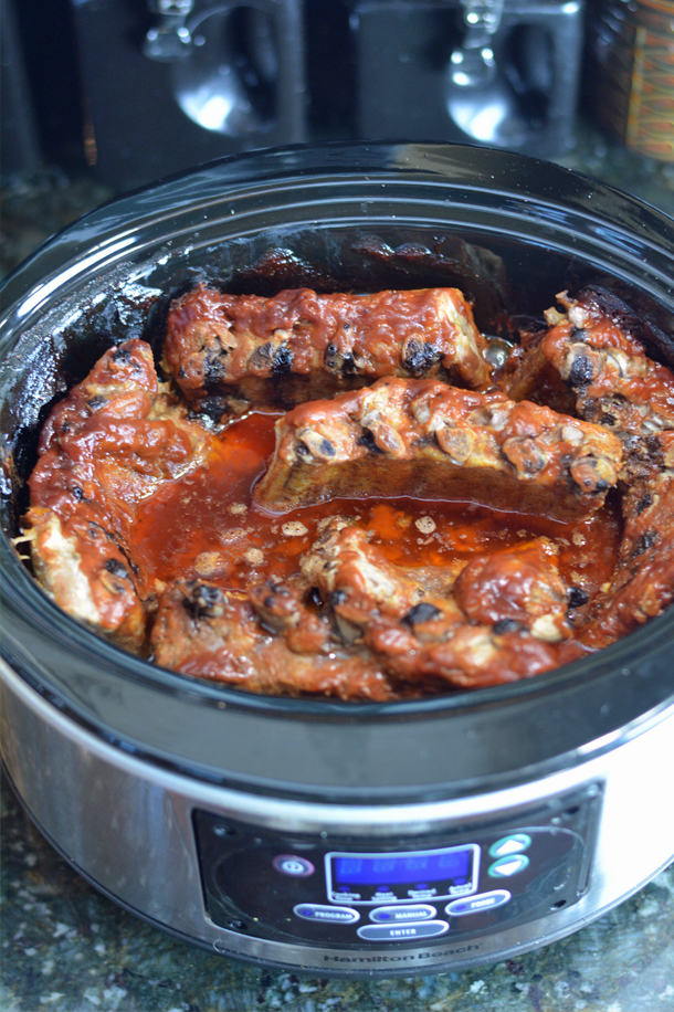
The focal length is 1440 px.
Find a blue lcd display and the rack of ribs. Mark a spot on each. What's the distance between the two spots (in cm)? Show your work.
Blue lcd display: at (402, 868), depth ≈ 48.4 cm
Rack of ribs: at (371, 623), depth ≈ 53.0 cm
Gap in the image plane ≈ 7.9 cm
Depth gap = 53.0 - 48.4 = 4.6 cm
Straight-line distance = √(gap in the image plane² + depth gap²) = √(7.9² + 4.6²) = 9.1 cm
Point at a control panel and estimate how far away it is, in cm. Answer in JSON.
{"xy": [396, 877], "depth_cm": 48.8}
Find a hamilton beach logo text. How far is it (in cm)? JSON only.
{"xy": [401, 958], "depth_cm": 53.0}
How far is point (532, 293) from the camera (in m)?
0.671
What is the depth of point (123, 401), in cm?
62.6
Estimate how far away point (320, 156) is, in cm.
66.9
